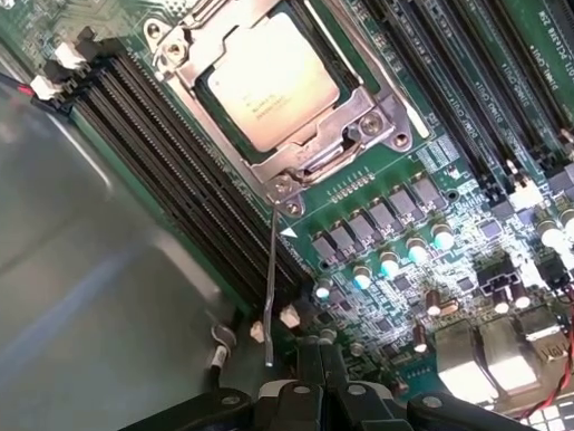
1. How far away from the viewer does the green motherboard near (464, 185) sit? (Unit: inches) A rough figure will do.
7 in
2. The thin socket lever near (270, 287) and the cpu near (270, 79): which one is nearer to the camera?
the cpu
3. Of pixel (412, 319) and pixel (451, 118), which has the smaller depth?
pixel (451, 118)
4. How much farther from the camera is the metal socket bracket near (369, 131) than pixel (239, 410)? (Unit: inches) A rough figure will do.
3 in
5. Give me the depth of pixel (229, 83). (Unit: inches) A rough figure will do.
7 in
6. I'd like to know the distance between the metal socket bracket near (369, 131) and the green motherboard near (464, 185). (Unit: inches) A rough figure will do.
2 in
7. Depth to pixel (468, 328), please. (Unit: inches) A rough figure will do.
8 in
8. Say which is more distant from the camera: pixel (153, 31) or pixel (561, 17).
pixel (153, 31)
